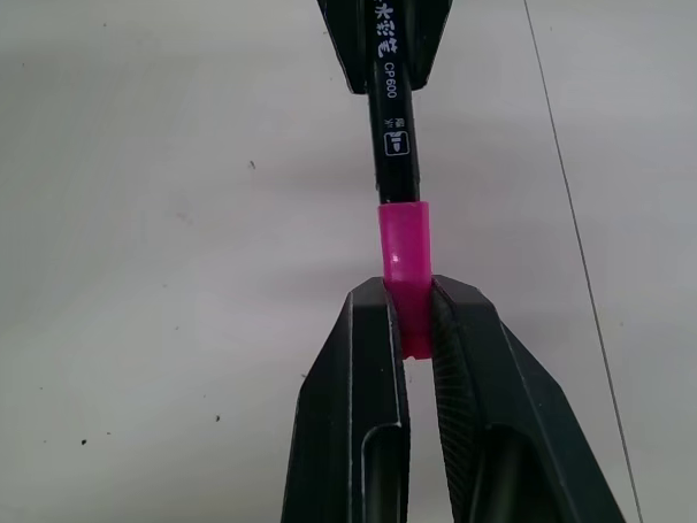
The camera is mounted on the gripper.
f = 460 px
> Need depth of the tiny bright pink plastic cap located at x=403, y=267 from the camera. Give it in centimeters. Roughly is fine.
about 9 cm
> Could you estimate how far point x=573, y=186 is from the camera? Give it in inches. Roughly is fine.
about 10 in
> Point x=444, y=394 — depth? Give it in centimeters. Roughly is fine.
about 7 cm
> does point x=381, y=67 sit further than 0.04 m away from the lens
yes
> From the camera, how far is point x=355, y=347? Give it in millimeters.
about 72 mm
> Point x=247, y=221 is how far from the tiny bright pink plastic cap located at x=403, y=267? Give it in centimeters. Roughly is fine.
about 13 cm
